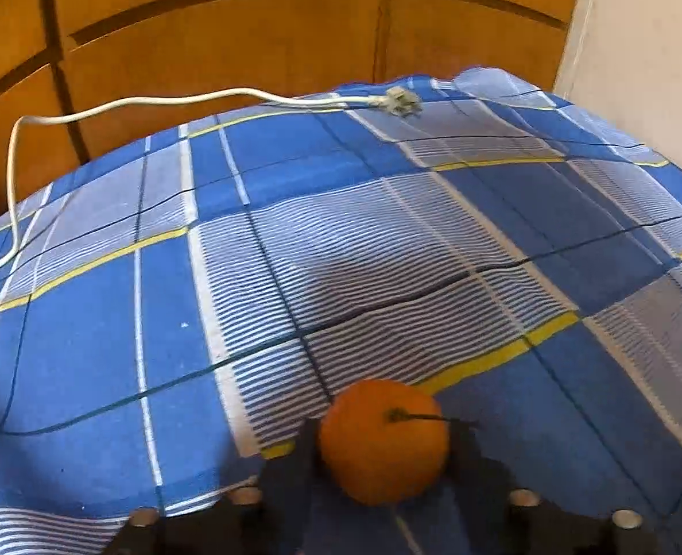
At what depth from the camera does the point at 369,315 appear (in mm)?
159

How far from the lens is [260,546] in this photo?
0.193ft

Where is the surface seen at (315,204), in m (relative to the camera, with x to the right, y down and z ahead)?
(-0.017, -0.047, 0.223)

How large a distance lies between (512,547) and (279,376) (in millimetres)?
108

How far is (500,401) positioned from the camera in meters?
0.125

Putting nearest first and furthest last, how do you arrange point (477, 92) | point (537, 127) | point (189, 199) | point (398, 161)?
point (189, 199)
point (398, 161)
point (537, 127)
point (477, 92)

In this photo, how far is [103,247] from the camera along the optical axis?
0.671 feet

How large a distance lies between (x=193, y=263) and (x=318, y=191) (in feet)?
0.313

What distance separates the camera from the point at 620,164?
0.328 meters

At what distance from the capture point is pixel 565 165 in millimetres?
289

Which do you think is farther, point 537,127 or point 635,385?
point 537,127

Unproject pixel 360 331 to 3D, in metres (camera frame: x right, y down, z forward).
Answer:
(0.009, 0.024, 0.154)

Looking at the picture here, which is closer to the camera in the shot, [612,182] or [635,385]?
[635,385]

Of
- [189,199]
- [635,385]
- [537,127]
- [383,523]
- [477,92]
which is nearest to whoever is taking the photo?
[383,523]

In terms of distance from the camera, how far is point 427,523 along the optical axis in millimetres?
93

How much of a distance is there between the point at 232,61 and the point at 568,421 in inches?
17.54

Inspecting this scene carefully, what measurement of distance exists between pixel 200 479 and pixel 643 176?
0.527 m

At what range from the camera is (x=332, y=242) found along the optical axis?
7.81 inches

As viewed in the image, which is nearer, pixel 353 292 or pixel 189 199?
pixel 353 292

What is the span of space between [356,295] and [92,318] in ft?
0.489

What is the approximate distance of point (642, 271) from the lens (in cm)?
18.5

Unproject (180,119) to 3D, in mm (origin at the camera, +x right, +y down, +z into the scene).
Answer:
(-189, -189, 355)

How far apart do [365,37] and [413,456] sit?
1.516 feet
